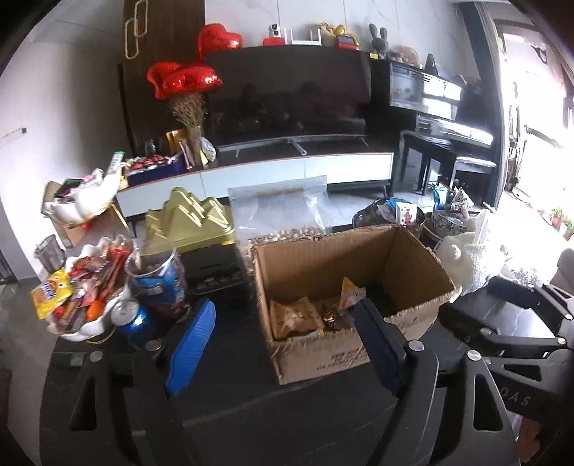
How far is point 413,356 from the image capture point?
0.221ft

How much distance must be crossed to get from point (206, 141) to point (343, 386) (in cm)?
150.3

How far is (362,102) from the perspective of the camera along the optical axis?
1359 mm

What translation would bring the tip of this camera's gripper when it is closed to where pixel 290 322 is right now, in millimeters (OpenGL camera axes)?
(10, -82, -184)

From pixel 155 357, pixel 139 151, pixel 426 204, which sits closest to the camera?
pixel 155 357

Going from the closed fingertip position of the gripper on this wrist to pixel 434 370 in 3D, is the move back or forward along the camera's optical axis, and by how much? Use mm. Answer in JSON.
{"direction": "back", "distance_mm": 74}

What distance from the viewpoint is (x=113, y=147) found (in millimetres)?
1862

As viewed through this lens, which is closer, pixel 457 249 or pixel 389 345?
pixel 389 345

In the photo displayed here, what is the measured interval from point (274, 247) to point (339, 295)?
6.83 inches

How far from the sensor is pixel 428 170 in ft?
5.032

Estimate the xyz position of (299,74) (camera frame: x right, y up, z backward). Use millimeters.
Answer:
(101, 1159, -1176)

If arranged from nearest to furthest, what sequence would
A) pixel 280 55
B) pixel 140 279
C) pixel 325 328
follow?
pixel 140 279, pixel 325 328, pixel 280 55

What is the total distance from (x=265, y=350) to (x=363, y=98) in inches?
69.22

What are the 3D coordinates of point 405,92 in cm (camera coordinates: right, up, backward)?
(91.9, 115.0, -119.0)

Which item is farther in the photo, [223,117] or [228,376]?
[223,117]

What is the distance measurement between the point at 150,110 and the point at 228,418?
1.785 metres

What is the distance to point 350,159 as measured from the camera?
4.356 ft

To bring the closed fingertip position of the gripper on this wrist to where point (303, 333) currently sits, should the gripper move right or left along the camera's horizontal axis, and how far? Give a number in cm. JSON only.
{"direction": "right", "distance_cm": 3.0}

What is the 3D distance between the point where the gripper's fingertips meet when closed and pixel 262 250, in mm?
172

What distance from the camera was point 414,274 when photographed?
29.6 cm

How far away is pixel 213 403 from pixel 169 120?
5.448 feet

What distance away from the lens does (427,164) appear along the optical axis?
151.8cm

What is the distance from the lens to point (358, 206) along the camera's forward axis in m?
1.486

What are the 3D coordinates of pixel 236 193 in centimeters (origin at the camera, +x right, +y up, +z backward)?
(-9.3, 9.9, -41.8)

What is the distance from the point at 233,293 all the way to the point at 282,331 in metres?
0.119

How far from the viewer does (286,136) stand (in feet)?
4.803

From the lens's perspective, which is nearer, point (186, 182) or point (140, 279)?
point (140, 279)
